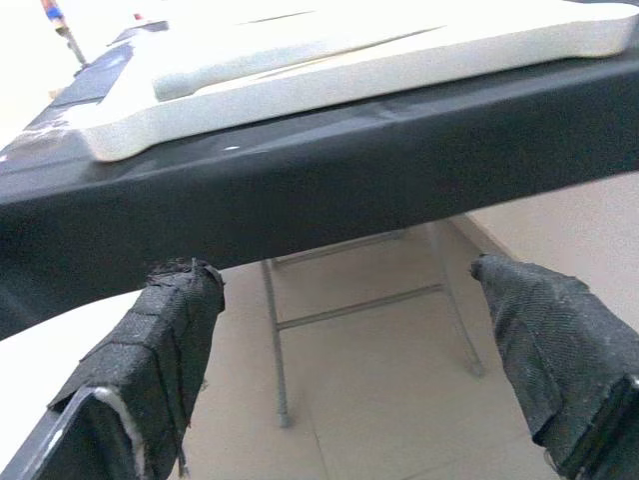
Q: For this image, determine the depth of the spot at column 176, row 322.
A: Roughly 74 mm
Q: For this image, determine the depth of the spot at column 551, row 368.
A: Roughly 73 mm
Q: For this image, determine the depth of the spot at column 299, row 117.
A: Roughly 359 mm
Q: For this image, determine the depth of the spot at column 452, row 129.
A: Roughly 337 mm
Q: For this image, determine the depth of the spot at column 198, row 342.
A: Roughly 83 mm
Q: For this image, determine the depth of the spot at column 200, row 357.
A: Roughly 84 mm
